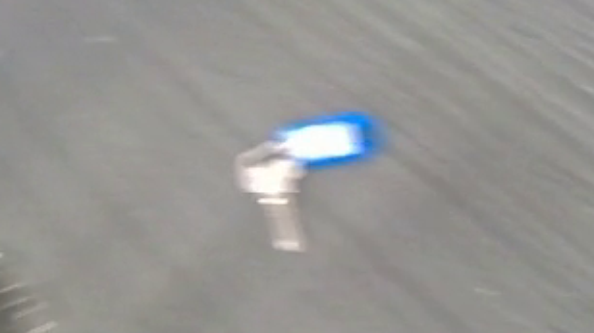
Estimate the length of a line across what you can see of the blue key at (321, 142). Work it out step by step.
True size ≈ 4.1 cm
Opposite edges: (286, 149), (377, 131)
Size in the image = sqrt((377 - 286)^2 + (149 - 131)^2) = 93 px
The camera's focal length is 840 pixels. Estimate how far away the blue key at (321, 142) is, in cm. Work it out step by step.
Distance from the camera = focal length * true size / size in the image = 840 * 4.1 / 93 = 37.0 cm
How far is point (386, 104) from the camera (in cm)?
37.2
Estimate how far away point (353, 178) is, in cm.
36.5
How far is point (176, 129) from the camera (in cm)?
40.2
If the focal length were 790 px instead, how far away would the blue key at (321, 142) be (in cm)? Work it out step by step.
Distance from the camera = focal length * true size / size in the image = 790 * 4.1 / 93 = 34.8 cm
